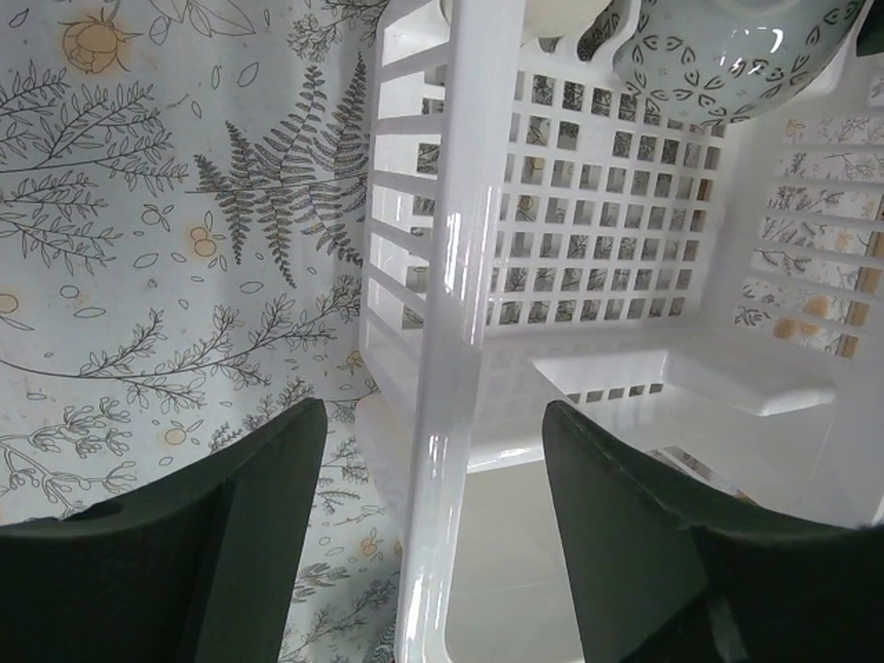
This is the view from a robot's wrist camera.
To center on the dish rack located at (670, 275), the arm must translate right.
Ignoring sideways offset, the dish rack is ahead of the fingertips along the tool axis by 7.3 inches.
